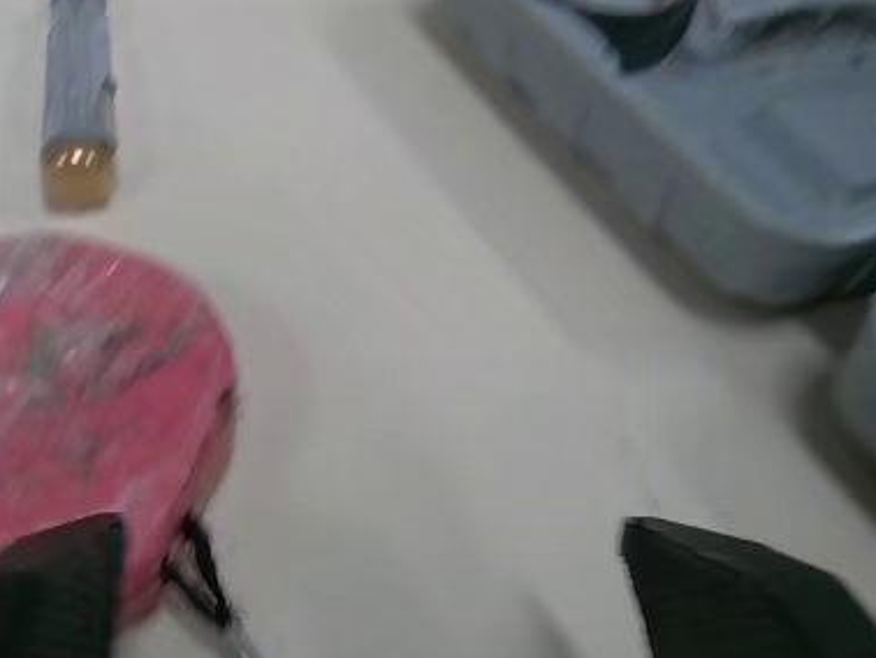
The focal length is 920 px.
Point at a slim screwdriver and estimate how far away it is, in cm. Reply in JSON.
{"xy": [82, 79], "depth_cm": 16.9}
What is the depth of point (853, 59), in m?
0.18
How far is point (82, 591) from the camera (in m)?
0.09
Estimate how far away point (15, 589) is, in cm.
8.4
